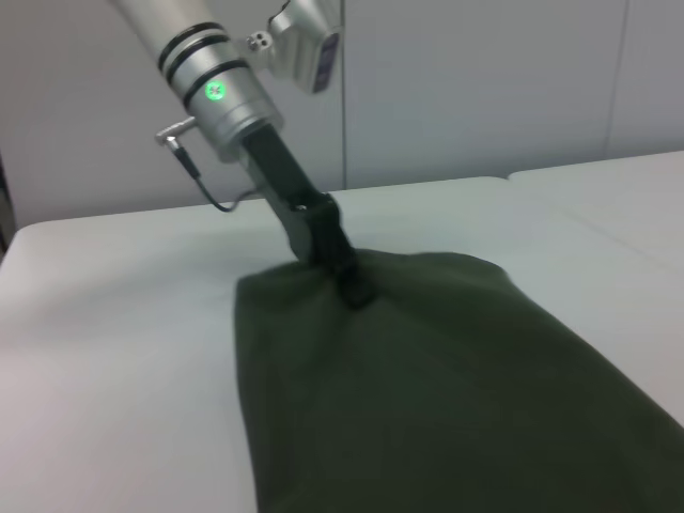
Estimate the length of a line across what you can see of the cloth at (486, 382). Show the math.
Physical span ≈ 25.5 cm
Edge pixels: (239, 382), (631, 382)
Span in the image = 631 - 239 = 392 px
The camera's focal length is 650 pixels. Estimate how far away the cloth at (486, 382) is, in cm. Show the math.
Depth = focal length × physical span / span in the image = 650 × 25.5 / 392 = 42.3 cm
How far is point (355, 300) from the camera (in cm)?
52.3
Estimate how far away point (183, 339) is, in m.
0.508
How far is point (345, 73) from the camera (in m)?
0.826
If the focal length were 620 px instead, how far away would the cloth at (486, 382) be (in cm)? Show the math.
Depth = focal length × physical span / span in the image = 620 × 25.5 / 392 = 40.3 cm
